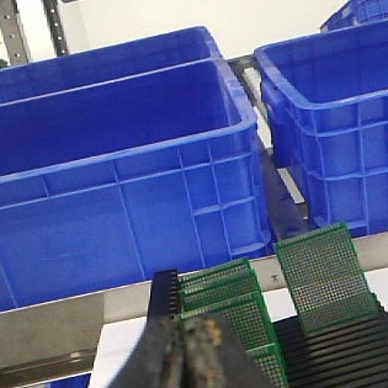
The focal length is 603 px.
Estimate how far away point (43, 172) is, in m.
0.569
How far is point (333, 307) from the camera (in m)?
0.472
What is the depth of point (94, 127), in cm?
86.3
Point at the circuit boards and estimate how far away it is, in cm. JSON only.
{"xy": [326, 275], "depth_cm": 47.3}
